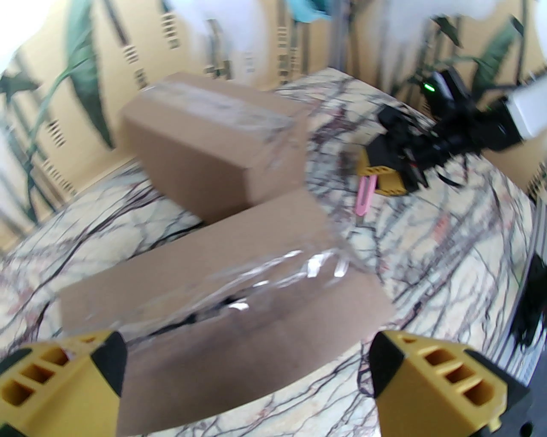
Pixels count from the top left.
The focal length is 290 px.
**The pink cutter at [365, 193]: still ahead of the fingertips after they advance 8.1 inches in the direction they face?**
yes

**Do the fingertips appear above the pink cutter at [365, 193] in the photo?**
no

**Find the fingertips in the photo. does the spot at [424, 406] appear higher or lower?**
lower

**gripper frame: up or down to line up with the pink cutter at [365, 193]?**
down

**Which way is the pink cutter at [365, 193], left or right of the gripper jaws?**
right

